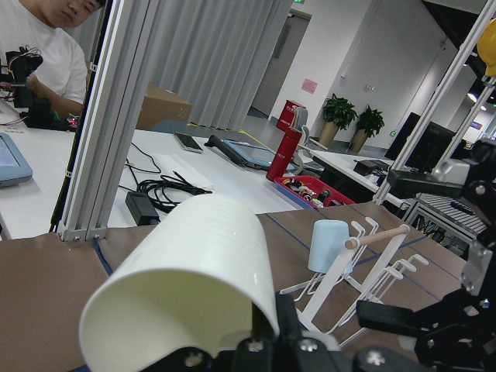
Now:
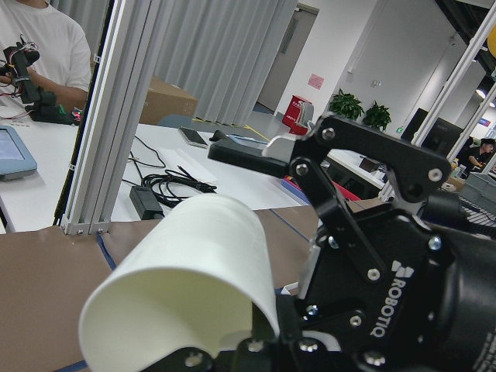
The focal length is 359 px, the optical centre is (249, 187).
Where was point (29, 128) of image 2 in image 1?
[23, 134]
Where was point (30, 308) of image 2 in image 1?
[28, 315]
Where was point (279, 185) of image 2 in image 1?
[274, 190]
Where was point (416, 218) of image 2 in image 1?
moved
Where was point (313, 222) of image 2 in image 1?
[308, 226]
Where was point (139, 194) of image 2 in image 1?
[134, 199]
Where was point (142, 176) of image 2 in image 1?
[138, 181]
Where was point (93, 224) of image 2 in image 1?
[90, 230]
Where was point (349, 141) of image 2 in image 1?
moved
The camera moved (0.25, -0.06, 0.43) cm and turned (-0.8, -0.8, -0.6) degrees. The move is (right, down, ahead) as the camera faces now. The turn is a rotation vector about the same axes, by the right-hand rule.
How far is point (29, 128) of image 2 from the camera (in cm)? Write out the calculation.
Match in image 1: (23, 134)
Lens distortion: small
Without the rotation = (23, 134) rotated by (0.8, 0.8, 0.6) degrees = (30, 127)
Disparity in x = 30 − 29 = 1 px, too small to triangulate
Depth by eye ≈ 97.1 cm
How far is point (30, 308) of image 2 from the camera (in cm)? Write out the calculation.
Match in image 1: (28, 315)
Lens distortion: small
Without the rotation = (28, 315) rotated by (0.8, 0.8, 0.6) degrees = (35, 306)
Disparity in x = 35 − 30 = 5 px, too small to triangulate
Depth by eye ≈ 41.7 cm
